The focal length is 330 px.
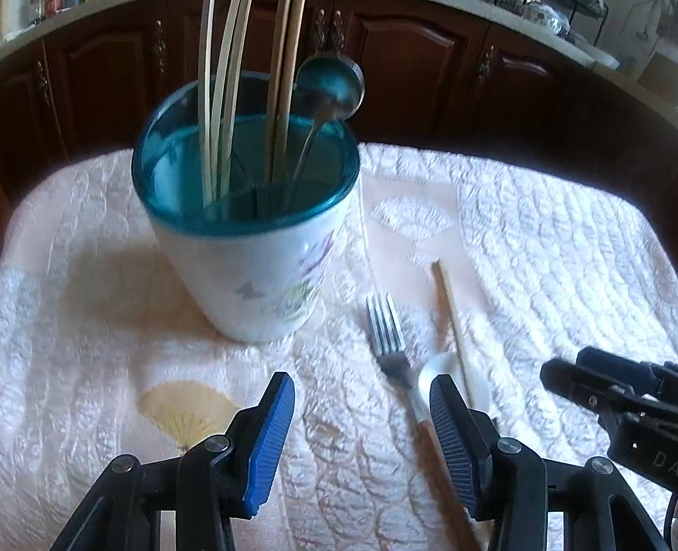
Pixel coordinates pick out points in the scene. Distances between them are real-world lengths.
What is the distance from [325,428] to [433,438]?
2.71 inches

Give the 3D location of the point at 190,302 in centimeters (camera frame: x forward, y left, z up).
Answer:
(23.0, 11.1, -1.8)

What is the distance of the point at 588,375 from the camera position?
0.406 ft

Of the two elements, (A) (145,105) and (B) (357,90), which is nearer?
(B) (357,90)

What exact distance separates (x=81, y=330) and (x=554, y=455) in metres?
0.367

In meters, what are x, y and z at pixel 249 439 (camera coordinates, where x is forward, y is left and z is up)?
(0.080, 0.025, -0.044)

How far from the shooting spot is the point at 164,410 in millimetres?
175

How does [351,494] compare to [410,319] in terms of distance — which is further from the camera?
[410,319]

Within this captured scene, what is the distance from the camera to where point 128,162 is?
0.262 metres

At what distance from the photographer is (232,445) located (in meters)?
0.077

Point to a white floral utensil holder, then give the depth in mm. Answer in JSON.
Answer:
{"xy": [252, 253], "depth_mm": 140}

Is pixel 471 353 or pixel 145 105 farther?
pixel 145 105

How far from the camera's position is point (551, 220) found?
328 millimetres

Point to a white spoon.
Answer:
(454, 376)

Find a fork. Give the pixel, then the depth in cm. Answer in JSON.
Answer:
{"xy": [392, 350], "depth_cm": 22.6}

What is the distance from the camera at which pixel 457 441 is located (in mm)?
80

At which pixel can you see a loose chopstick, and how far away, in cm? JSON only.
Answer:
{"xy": [454, 318], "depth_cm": 24.9}

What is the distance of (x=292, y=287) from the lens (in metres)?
0.177

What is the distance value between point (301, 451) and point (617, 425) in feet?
0.544

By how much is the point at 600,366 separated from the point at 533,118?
3.263ft

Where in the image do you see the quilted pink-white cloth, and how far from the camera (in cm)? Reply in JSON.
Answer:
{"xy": [552, 253], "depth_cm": 31.7}

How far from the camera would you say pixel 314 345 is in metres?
0.224

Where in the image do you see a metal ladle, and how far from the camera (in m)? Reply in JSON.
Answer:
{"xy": [330, 86], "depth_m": 0.160}
